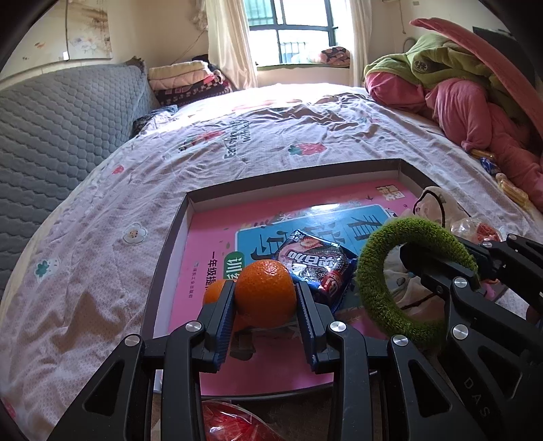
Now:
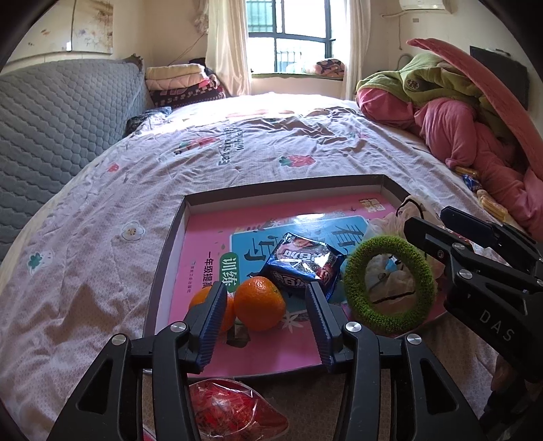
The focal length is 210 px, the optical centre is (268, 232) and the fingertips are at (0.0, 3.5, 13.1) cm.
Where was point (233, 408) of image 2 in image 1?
[227, 437]
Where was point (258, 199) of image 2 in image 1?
[265, 191]
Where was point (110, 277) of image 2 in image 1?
[111, 283]
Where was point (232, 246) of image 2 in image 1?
[238, 244]
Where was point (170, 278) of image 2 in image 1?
[171, 283]
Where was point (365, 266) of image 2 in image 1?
[384, 260]
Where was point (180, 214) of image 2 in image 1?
[182, 213]
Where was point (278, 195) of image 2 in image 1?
[288, 185]
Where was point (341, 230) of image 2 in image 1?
[358, 222]
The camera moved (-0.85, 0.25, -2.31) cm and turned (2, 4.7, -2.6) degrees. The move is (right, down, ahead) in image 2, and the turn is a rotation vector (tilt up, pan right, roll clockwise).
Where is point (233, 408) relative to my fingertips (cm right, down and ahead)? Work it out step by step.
Match in image 1: (227, 437)
Lens distortion: too large to triangulate
Depth ≈ 7.4 cm
Right of the camera ≈ -1.7 cm
Down from the camera ≈ 8.5 cm
From the fingertips = (right, down, depth) - fingertips = (-1.7, 8.5, 7.4) - (0.0, 3.5, 13.1) = (-1.7, 5.0, -5.7) cm
Between the fingers? no
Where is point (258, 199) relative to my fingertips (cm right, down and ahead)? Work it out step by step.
Match in image 1: (265, 191)
Lens distortion: small
Without the rotation = (265, 191) rotated by (-2, -4.7, 2.6) degrees = (249, 198)
Disparity in x = 249 - 258 = -9 px, too small to triangulate
Depth ≈ 27.9 cm
Right of the camera = (x - centre x) × depth / focal length = (258 - 268) × 27.9 / 210 = -1.3 cm
Down from the camera = (y - centre y) × depth / focal length = (199 - 232) × 27.9 / 210 = -4.4 cm
From the fingertips = (right, down, depth) - fingertips = (-1.3, -4.4, 27.9) - (0.0, 3.5, 13.1) = (-1.3, -7.9, 14.8) cm
Between the fingers? no
